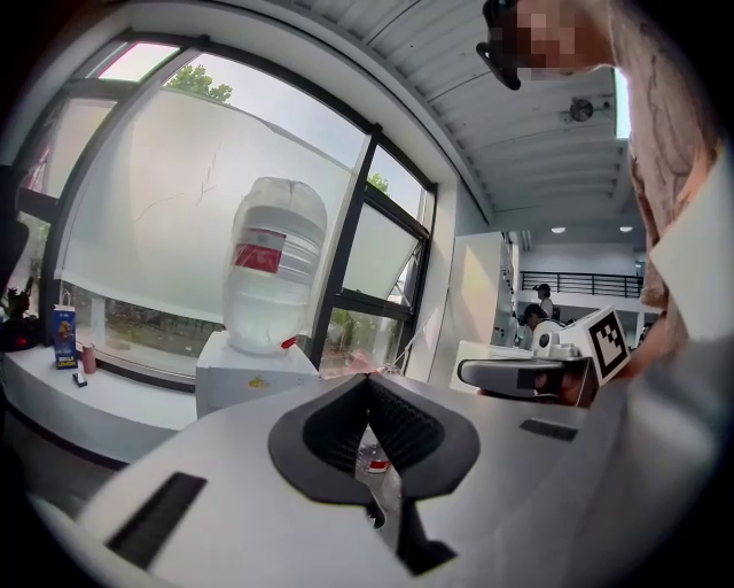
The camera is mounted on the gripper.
<question>Range to the point at (416, 141) in metres? Just the number.</question>
<answer>1.28</answer>
<question>Range to the point at (272, 236) in metres? Just the number.</question>
<answer>0.37</answer>
<question>Range to the point at (405, 337) in metres? Just the number.</question>
<answer>1.61</answer>
<question>Range to the point at (244, 384) in metres? Just the number.</question>
<answer>0.31</answer>
<question>Range to the point at (367, 308) in metres? Just the number.</question>
<answer>1.25</answer>
<question>Range to the point at (388, 239) in metres? Just the number.</question>
<answer>1.45</answer>
<question>How much distance lies between the point at (367, 308) and the point at (272, 236), point to point in metres? Just the number.</question>
<answer>0.95</answer>
<question>Tell me how far it is between the point at (381, 252) and the point at (244, 384). Measure in metres. Just the number.</question>
<answer>1.29</answer>
